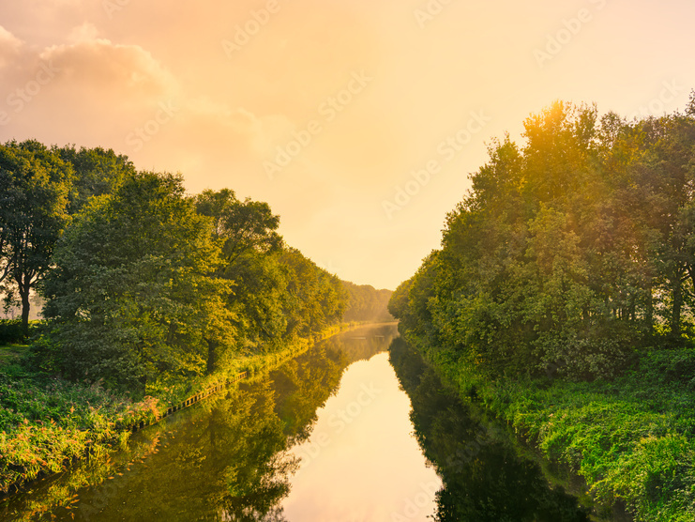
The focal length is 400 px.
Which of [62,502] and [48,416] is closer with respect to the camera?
[62,502]

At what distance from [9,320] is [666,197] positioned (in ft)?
166

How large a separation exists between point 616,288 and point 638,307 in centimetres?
155

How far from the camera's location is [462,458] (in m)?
17.6

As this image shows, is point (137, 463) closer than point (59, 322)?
Yes

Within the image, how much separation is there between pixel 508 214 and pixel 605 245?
7196 mm

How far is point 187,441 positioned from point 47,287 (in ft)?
47.3

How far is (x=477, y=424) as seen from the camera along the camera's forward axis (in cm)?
2235

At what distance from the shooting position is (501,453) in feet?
57.3

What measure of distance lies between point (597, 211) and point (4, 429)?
2865 cm

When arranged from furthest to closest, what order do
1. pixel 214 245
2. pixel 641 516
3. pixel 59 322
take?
pixel 214 245 > pixel 59 322 > pixel 641 516

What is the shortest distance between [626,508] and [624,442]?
240cm

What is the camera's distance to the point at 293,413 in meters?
27.0

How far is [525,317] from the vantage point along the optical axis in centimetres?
2209

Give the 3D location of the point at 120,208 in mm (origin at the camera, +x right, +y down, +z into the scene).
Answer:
(-14401, -3325, 26603)

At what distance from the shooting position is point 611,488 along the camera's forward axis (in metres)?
11.4

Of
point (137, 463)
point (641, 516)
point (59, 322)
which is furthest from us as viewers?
point (59, 322)

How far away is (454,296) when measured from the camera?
33.3 metres

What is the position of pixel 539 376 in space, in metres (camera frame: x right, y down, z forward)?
(12.07, 7.18, 24.41)

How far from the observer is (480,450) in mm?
18228

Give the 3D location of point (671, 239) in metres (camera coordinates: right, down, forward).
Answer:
(17.83, -1.16, 21.03)

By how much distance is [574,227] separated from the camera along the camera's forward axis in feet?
74.1

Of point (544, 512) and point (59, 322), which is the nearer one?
point (544, 512)
